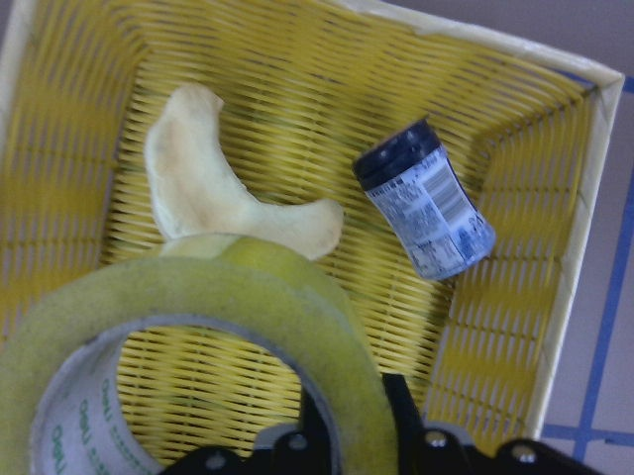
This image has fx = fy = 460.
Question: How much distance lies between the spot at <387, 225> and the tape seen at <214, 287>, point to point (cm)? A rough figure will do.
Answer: They're about 18 centimetres apart.

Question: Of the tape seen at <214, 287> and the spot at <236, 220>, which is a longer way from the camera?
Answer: the spot at <236, 220>

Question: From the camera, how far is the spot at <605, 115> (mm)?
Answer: It's roughly 219 millimetres from the lens.

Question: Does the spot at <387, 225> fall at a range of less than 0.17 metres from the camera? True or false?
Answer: False

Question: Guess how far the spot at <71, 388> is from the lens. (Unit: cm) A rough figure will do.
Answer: I'd say 14 centimetres.

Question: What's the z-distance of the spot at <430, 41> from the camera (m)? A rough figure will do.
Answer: About 0.22 metres.

